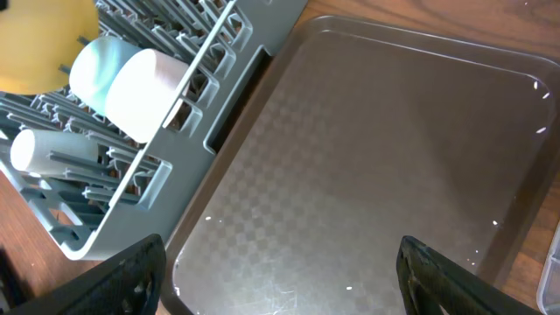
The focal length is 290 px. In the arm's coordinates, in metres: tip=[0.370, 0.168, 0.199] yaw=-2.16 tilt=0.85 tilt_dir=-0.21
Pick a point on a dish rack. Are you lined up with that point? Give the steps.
Dish rack: at (115, 200)
Where the gripper would land if it went straight down: (361, 259)
Gap right in the image ~ -0.225 m
Gap up in the image ~ 0.054 m
Image right, in the arm's axes = (cos(yaw), sin(yaw)) = (cos(-2.16), sin(-2.16)) = (-0.556, -0.831)
Image up, in the arm's axes = (-sin(yaw), cos(yaw)) = (0.831, -0.556)
Move = gap right * image right + gap up * image up = -0.225 * (-0.556, -0.831) + 0.054 * (0.831, -0.556) = (0.170, 0.157) m
Target = tip + move = (0.370, 0.168) + (0.170, 0.157) = (0.540, 0.325) m
Length of the move = sqrt(0.170**2 + 0.157**2) = 0.231 m
Lined up (within 0.02 m)? 0.231 >= 0.02, so no
